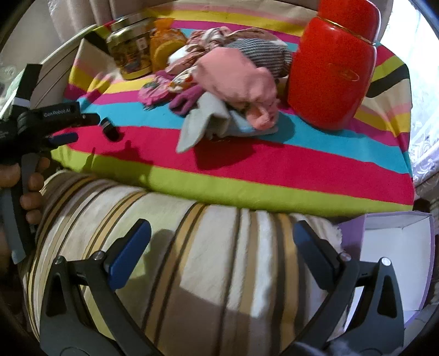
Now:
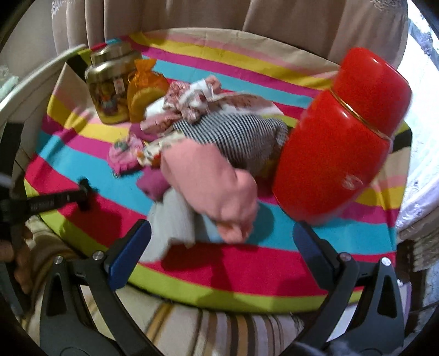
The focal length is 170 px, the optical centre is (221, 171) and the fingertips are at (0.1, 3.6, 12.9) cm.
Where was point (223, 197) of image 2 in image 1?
[249, 78]
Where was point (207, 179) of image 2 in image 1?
[236, 68]
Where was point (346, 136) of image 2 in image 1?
[336, 43]
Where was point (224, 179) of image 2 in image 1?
[249, 67]
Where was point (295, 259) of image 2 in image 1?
[320, 157]
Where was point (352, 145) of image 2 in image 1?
[343, 49]
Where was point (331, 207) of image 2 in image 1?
[342, 112]
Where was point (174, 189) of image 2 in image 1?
[207, 91]
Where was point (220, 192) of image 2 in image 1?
[247, 75]
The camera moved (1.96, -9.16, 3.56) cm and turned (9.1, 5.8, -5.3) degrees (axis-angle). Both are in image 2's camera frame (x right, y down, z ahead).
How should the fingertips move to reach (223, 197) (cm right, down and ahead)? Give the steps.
Match in image 1: (249, 78)
Lens distortion: too large to triangulate
Depth ≈ 14.3 cm
Right of the camera = (x - centre x) · depth / focal length = (223 - 221) · 14.3 / 170 = 0.2 cm
Down from the camera = (y - centre y) · depth / focal length = (197 - 171) · 14.3 / 170 = 2.2 cm
From the fingertips = (right, down, depth) - fingertips = (0.2, 2.2, 14.3) - (0.1, 3.6, 12.9) = (0.1, -1.4, 1.4) cm
Is that point where the fingertips would close? no
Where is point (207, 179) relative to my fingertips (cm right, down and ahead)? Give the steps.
Match in image 1: (236, 68)
Lens distortion: too large to triangulate
Depth ≈ 14.2 cm
Right of the camera = (x - centre x) · depth / focal length = (207 - 221) · 14.2 / 170 = -1.2 cm
Down from the camera = (y - centre y) · depth / focal length = (179 - 171) · 14.2 / 170 = 0.7 cm
From the fingertips = (right, down, depth) - fingertips = (-1.2, 0.7, 14.2) - (0.1, 3.6, 12.9) = (-1.3, -2.9, 1.3) cm
Is that point where the fingertips would close? no
